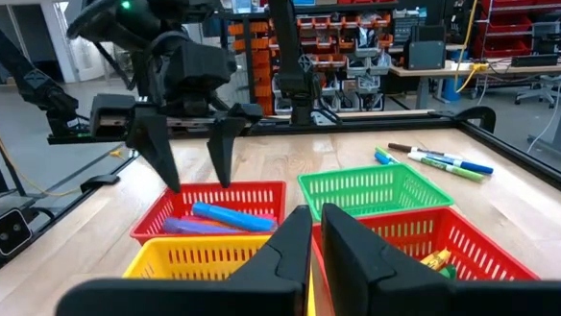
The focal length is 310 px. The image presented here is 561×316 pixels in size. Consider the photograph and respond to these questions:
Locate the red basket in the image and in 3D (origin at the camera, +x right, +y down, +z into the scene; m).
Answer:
(226, 197), at (-0.071, 0.052, 0.413)

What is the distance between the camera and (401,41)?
226.8 centimetres

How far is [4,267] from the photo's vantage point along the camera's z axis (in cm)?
35.3

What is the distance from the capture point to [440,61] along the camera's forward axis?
211.7 centimetres

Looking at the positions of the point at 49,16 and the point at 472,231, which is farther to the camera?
the point at 49,16

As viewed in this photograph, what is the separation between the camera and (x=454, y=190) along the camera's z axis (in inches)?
18.22

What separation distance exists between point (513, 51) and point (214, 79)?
14.000 feet

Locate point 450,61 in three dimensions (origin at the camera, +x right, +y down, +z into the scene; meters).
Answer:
(1.255, -0.710, 2.315)

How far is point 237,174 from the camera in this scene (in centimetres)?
56.8

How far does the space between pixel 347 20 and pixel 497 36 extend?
2.363 metres

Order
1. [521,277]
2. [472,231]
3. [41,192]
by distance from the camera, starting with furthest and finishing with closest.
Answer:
[41,192] > [472,231] > [521,277]

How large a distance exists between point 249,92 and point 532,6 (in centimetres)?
322.1

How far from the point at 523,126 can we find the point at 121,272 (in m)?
3.665

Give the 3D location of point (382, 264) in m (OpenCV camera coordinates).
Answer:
(0.021, 0.022, 0.065)

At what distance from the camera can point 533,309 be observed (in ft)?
0.117

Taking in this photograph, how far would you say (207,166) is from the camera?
23.81 inches

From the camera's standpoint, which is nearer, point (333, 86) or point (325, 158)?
point (325, 158)

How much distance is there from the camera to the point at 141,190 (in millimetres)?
526
